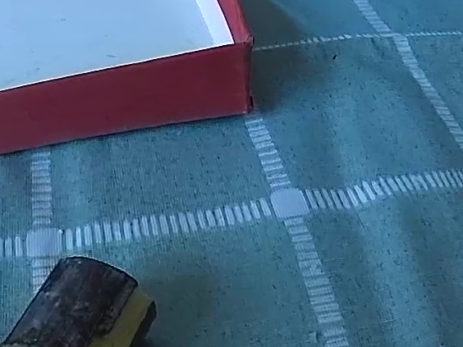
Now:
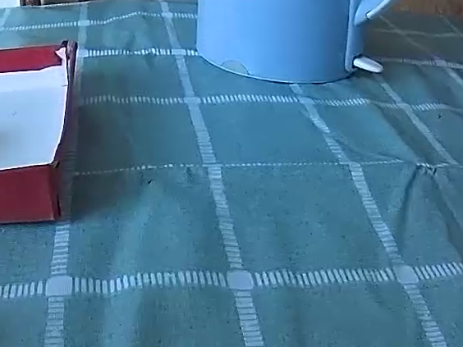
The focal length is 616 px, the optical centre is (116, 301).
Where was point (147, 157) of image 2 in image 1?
[313, 28]
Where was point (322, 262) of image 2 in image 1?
out of view
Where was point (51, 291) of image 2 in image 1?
[283, 211]
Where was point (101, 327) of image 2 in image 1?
[364, 256]
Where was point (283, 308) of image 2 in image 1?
out of view
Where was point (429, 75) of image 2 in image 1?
out of view
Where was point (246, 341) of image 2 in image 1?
out of view
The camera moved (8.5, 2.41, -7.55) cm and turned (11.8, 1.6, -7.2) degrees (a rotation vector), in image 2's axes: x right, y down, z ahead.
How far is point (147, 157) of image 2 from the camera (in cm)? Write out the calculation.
In image 1: (313, 28)
Lens distortion: too large to triangulate
Depth by eye: about 37.7 cm
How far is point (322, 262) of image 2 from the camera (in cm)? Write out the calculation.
In image 1: out of view, so can't triangulate
Depth by eye: about 30.2 cm
